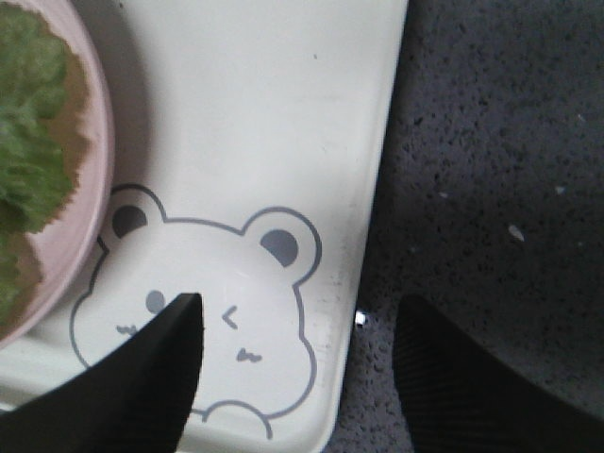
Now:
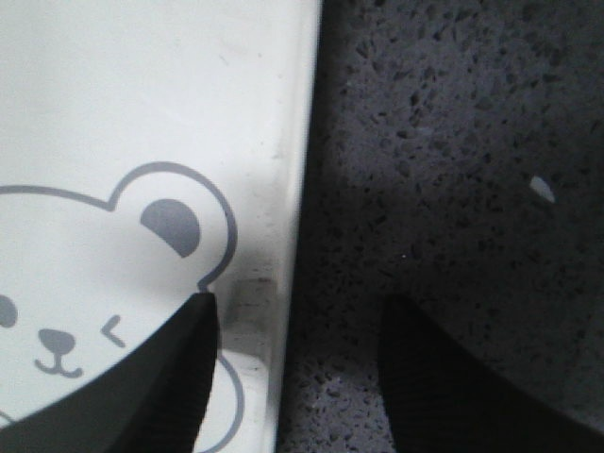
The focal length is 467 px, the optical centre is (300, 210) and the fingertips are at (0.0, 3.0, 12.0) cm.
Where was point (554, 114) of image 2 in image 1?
[520, 189]
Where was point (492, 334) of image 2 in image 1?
[488, 327]
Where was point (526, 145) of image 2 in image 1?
[505, 206]
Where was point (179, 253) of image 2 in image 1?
[282, 264]
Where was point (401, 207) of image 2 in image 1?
[428, 241]
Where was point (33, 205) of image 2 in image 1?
[191, 230]
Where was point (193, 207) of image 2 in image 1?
[295, 235]
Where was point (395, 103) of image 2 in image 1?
[425, 178]
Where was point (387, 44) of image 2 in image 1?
[421, 145]
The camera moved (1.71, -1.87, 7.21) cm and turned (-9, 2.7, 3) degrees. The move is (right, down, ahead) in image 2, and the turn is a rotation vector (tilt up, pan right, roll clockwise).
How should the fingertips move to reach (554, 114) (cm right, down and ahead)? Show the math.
In image 1: (520, 189)
Lens distortion: small
With the camera's turn undone = (520, 189) rotated by (9, -2.7, -3) degrees = (495, 105)
Disparity in x = 495 - 554 = -59 px
Pixels from centre = 495 - 300 = 195 px
Depth = (focal length · move right - pixels from centre · move ahead) / disparity = (467 · 1.71 - 195 · 7.21) / (-59) = (798.57 - 1405.95) / (-59) = -607.38 / (-59) = 10.3 cm
Right of the camera = (x - centre x) · depth / focal length = (554 - 300) · 10.3 / 467 = 5.6 cm
Down from the camera = (y - centre y) · depth / focal length = (114 - 210) · 10.3 / 467 = -2.1 cm
From the fingertips = (right, down, depth) - fingertips = (5.6, -2.1, 10.3) - (0.0, 3.0, 12.0) = (5.6, -5.1, -1.7) cm
Between the fingers? no
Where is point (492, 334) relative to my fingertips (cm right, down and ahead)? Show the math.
In image 1: (488, 327)
Lens distortion: small
With the camera's turn undone = (488, 327) rotated by (9, -2.7, -3) degrees = (462, 241)
Disparity in y = 241 - 334 = -93 px
Pixels from centre = 241 - 210 = 31 px
Depth = (focal length · move down - pixels from centre · move ahead) / disparity = (467 · (-1.87) - 31 · 7.21) / (-93) = (-873.29 - 223.51) / (-93) = -1096.8 / (-93) = 11.8 cm
Right of the camera = (x - centre x) · depth / focal length = (492 - 300) · 11.8 / 467 = 4.9 cm
Down from the camera = (y - centre y) · depth / focal length = (334 - 210) · 11.8 / 467 = 3.1 cm
From the fingertips = (right, down, depth) - fingertips = (4.9, 3.1, 11.8) - (0.0, 3.0, 12.0) = (4.9, 0.1, -0.2) cm
Between the fingers? maybe
